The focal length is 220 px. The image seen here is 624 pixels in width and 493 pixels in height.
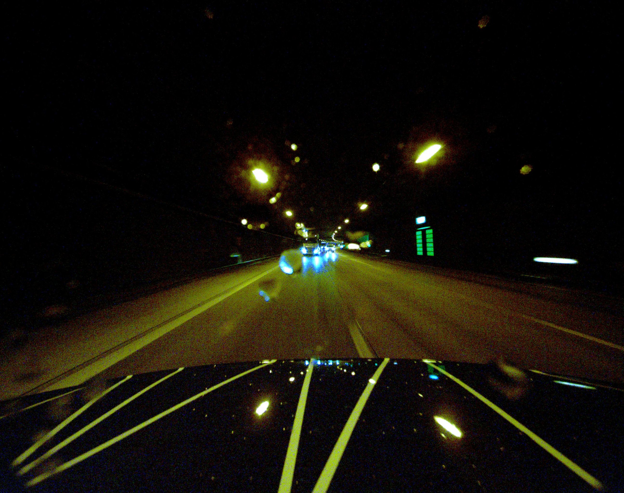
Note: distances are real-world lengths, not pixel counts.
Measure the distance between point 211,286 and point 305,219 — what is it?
60.2 feet

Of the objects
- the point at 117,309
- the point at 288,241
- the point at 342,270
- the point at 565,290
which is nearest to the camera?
the point at 117,309

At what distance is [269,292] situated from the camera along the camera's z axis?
8.04 metres

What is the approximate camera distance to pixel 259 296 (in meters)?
7.40

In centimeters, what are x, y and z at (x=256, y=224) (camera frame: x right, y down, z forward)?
(-620, -269, 2417)

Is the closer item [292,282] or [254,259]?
[292,282]

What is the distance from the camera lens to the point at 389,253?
2793cm

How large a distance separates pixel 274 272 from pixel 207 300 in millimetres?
7124

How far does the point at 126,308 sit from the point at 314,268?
10.9 metres

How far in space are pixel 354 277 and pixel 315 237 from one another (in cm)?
2598

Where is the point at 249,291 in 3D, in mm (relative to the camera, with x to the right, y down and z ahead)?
(-2412, 1626, 8334)

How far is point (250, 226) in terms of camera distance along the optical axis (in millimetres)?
23205

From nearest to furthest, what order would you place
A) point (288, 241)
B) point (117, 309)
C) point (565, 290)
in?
point (117, 309) → point (565, 290) → point (288, 241)

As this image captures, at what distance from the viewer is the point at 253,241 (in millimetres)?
24192

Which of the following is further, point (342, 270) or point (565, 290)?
point (342, 270)

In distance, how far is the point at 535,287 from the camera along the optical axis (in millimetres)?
7599

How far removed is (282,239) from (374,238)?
18.0 meters

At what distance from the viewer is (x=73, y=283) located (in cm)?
613

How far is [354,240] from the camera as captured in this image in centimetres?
5899

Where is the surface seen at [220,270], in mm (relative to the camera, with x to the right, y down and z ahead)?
(-6193, 1467, 14647)

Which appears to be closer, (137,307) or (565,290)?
(137,307)

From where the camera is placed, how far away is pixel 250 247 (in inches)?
910

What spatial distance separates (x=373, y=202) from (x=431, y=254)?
6250 mm
